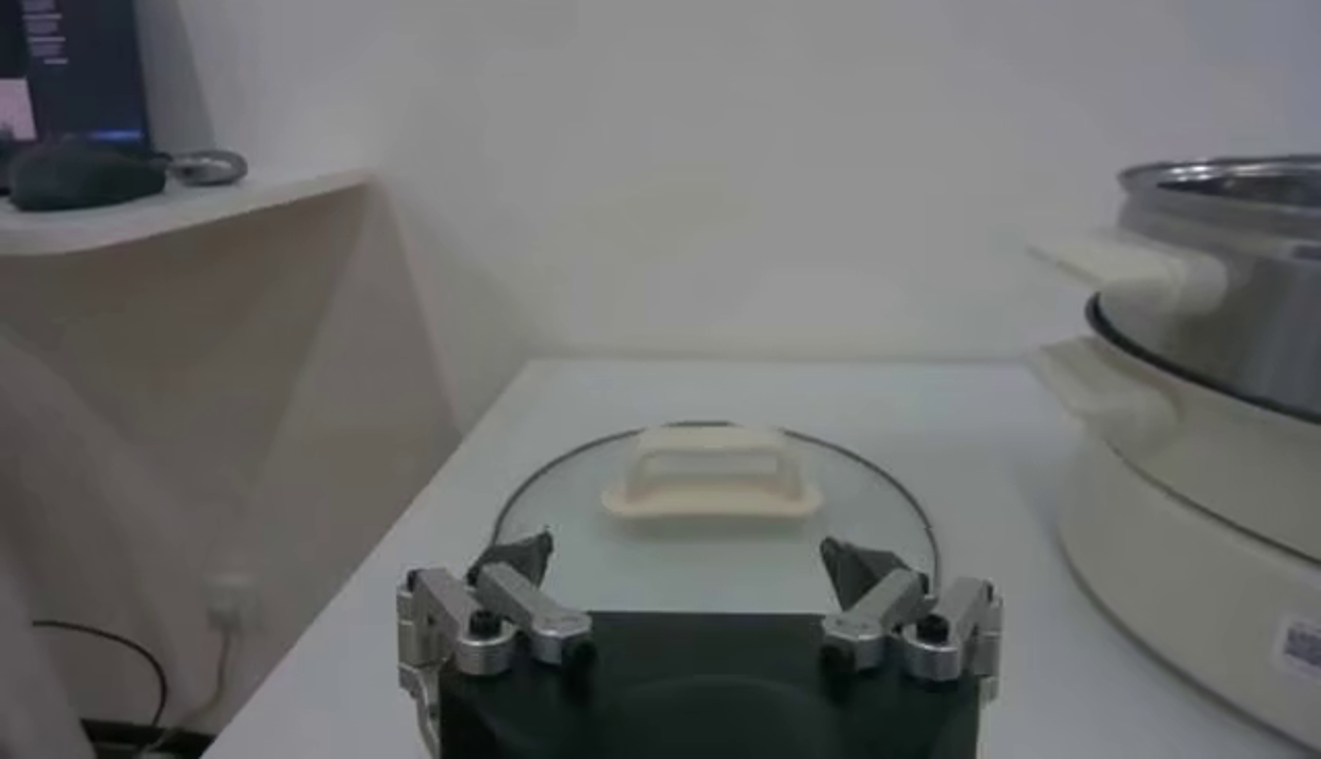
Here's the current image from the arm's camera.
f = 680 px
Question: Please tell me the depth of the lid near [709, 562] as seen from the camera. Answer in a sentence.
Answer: I'd estimate 41.8 cm.

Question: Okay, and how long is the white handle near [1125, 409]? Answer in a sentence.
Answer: My estimate is 7.4 cm.

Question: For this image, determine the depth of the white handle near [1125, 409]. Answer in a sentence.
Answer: Its depth is about 30.3 cm.

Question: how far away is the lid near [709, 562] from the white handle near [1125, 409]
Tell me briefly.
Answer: Approximately 23.5 cm.

